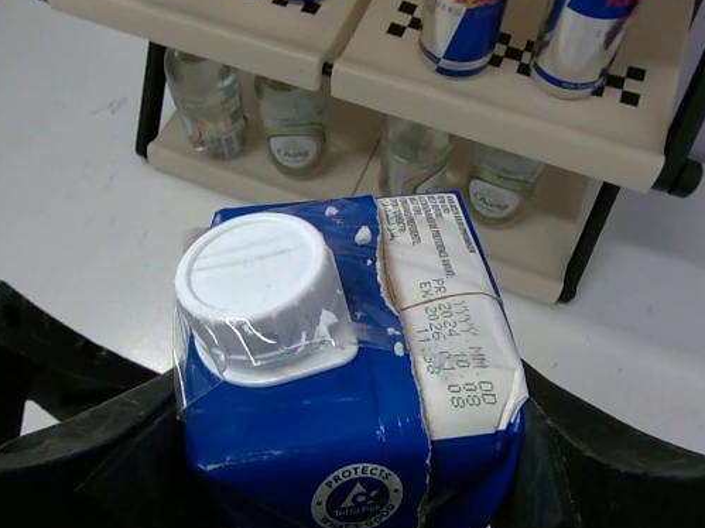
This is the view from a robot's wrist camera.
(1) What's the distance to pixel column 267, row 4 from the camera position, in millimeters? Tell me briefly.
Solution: The estimated depth of pixel column 267, row 4 from the camera is 416 millimeters.
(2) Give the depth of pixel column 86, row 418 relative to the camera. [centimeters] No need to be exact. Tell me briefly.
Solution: The z-distance from the camera to pixel column 86, row 418 is 9 centimeters.
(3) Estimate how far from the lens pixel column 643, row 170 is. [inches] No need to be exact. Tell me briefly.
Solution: The camera sees pixel column 643, row 170 at a depth of 14 inches.
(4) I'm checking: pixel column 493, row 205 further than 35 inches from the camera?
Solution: No.
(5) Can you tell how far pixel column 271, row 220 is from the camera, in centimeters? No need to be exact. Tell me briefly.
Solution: Measured from the camera, pixel column 271, row 220 is 10 centimeters away.
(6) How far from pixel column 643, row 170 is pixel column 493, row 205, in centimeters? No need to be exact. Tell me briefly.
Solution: From pixel column 493, row 205 to pixel column 643, row 170 it is 18 centimeters.
